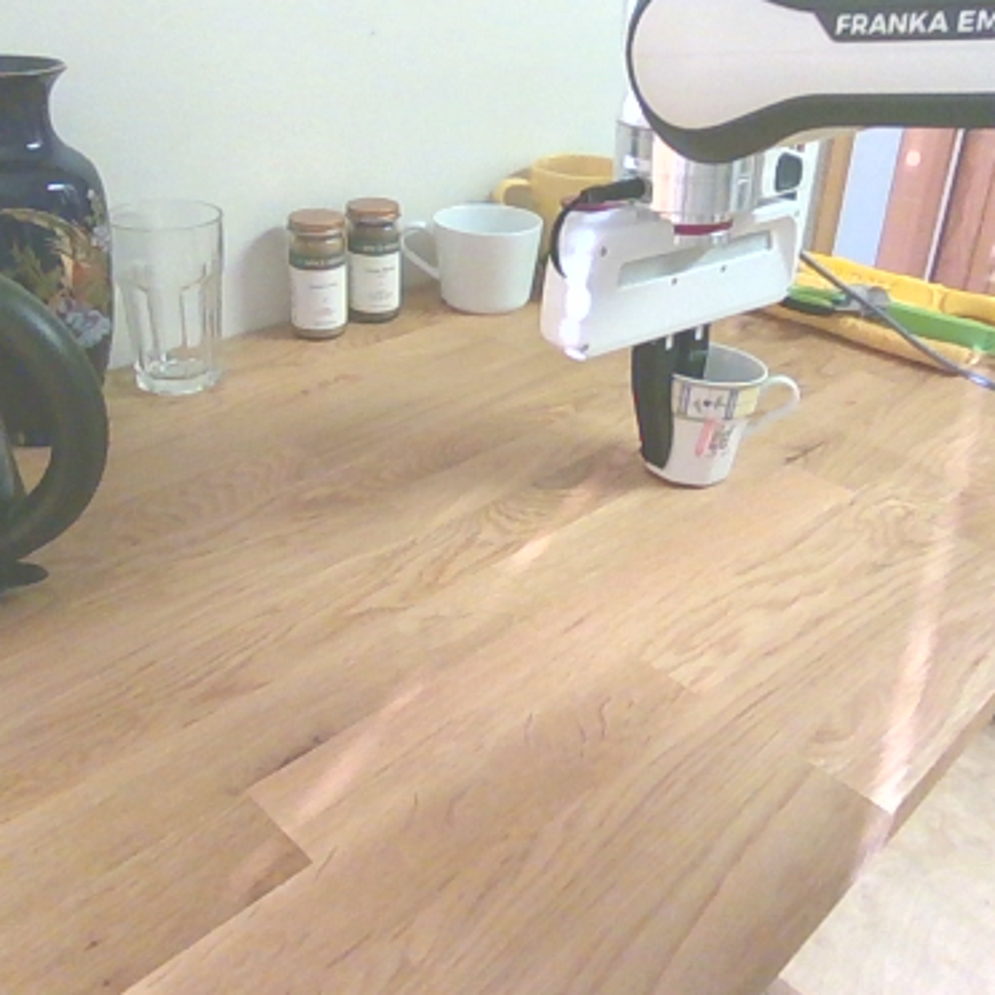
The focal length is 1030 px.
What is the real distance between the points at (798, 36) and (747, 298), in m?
0.268
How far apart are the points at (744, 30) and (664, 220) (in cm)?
17.8
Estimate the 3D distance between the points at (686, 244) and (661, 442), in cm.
13.5
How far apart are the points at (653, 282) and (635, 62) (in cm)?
16.8
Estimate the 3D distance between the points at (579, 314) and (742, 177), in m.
0.123
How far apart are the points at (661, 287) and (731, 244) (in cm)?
6.5
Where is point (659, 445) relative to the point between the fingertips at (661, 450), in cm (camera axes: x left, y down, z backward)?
0.4, -0.5, 1.6
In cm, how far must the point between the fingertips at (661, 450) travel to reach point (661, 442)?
2.1
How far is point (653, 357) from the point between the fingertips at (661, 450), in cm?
8.0
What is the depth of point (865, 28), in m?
0.404
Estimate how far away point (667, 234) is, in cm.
60.6
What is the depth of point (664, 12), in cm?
45.3
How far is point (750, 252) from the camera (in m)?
0.660
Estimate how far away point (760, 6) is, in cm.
42.8
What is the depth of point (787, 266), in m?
0.687
